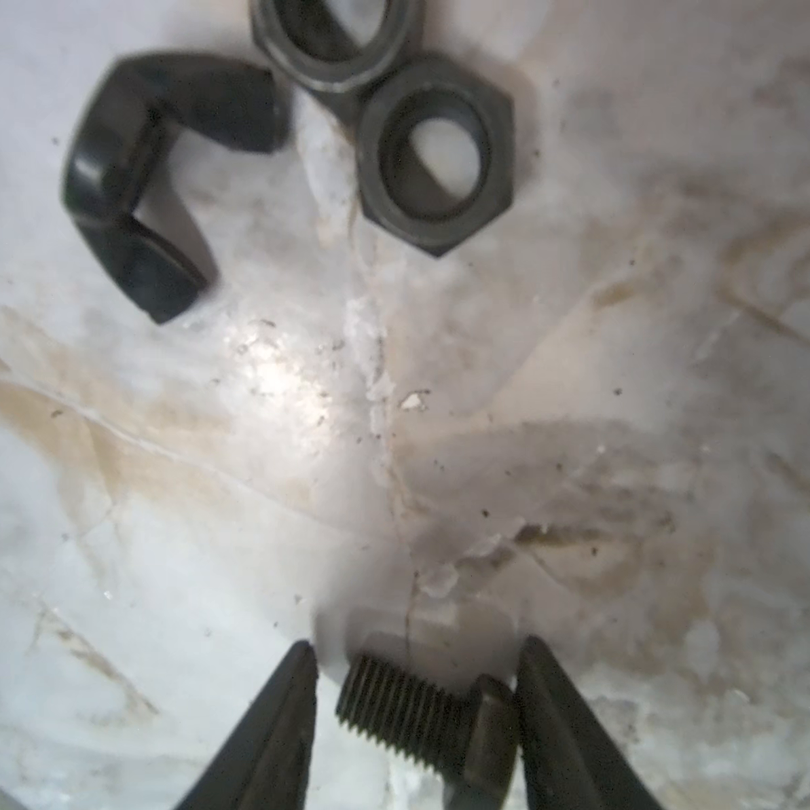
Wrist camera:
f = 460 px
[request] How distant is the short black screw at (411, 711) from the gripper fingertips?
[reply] 7mm
